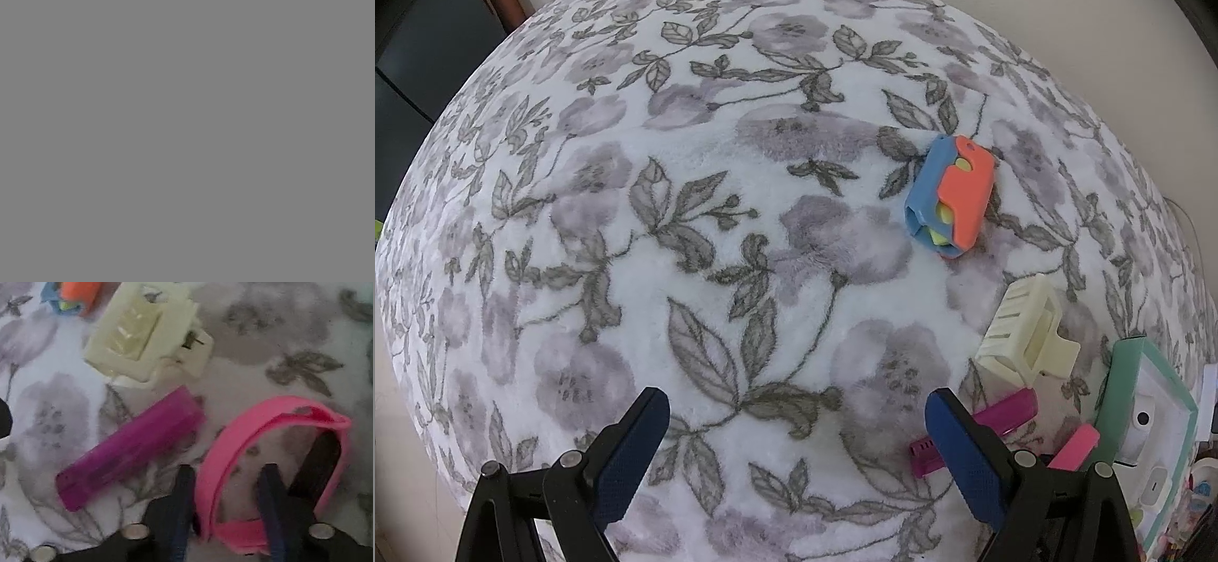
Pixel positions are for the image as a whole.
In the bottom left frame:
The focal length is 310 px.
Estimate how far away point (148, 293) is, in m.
0.17
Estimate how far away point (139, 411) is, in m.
0.14
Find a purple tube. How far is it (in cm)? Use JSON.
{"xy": [130, 455], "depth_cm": 12.9}
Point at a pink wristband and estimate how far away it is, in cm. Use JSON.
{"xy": [223, 454], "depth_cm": 10.4}
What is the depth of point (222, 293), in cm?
16.2
